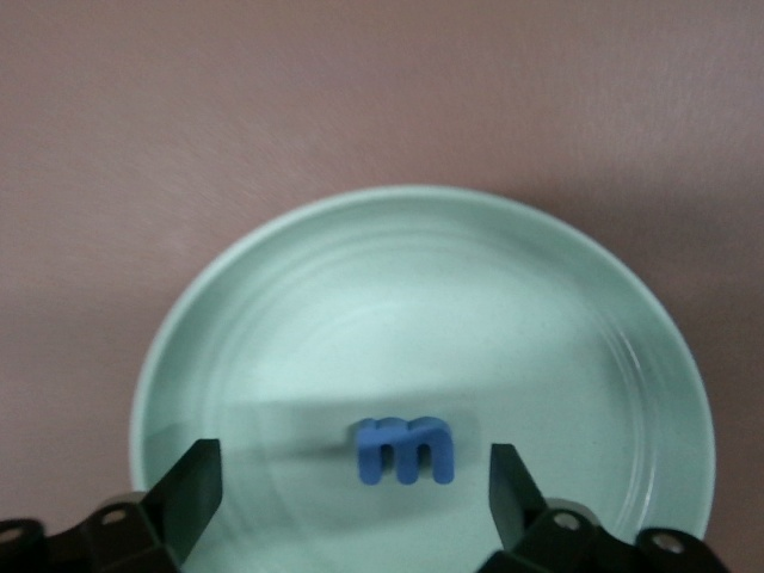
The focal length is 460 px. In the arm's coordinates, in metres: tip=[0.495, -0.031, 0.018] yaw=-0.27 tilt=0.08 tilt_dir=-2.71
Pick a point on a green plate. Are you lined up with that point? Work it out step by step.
Green plate: pixel (455, 305)
Where the gripper would land: (360, 452)
Gap right in the image: about 0.036 m
Gap up in the image: about 0.056 m
Image right, in the arm's axes = (cos(yaw), sin(yaw)) = (cos(-0.27), sin(-0.27)) = (0.964, -0.267)
Image up, in the arm's axes = (-sin(yaw), cos(yaw)) = (0.267, 0.964)
Move = gap right * image right + gap up * image up = 0.036 * (0.964, -0.267) + 0.056 * (0.267, 0.964) = (0.050, 0.044) m
New position = tip + move = (0.495, -0.031) + (0.050, 0.044) = (0.545, 0.013) m
Length of the move = sqrt(0.050^2 + 0.044^2) = 0.067 m
Lined up (within 0.02 m)? 0.067 >= 0.02, so no
